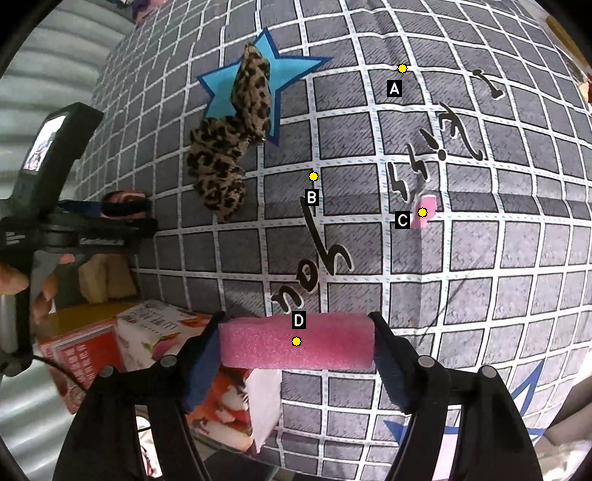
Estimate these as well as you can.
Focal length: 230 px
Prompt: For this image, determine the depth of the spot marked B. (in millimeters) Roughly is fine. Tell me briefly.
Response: Looking through the camera, the spot marked B is about 153 millimeters away.

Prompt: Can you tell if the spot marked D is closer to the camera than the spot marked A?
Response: yes

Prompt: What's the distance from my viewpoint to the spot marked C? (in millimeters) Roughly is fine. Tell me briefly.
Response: The spot marked C appears at a camera distance of 130 millimeters.

